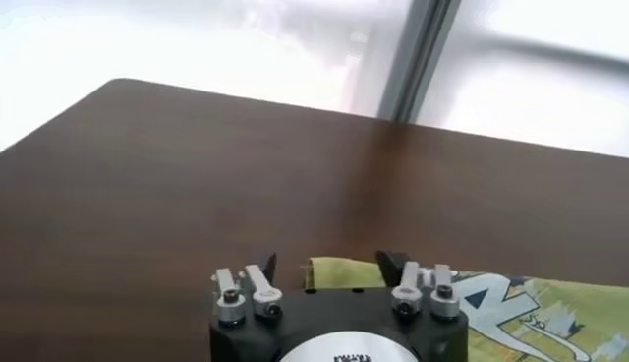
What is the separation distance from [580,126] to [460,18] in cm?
42.3

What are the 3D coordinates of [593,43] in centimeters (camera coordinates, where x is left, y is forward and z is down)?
(-57.9, 67.0, -28.9)

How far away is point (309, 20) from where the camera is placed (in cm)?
62.5

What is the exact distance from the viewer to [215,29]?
24.48 inches

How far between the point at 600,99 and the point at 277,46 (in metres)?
0.744

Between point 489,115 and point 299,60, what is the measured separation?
1.508ft

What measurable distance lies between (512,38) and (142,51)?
2.457 ft

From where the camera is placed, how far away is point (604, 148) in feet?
2.658

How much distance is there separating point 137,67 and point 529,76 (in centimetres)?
83.1

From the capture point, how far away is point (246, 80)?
680 mm

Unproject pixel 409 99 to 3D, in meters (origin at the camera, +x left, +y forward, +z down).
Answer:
(-0.204, 0.705, -0.180)

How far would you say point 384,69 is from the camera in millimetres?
686

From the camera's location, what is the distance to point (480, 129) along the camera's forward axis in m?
0.768

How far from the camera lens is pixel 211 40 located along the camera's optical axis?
2.078 feet

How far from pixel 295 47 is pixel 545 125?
2.038 feet

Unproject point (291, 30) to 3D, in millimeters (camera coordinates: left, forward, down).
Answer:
(49, 633, -299)

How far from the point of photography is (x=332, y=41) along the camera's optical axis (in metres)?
0.650

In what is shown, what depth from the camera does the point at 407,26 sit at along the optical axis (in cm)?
64.0
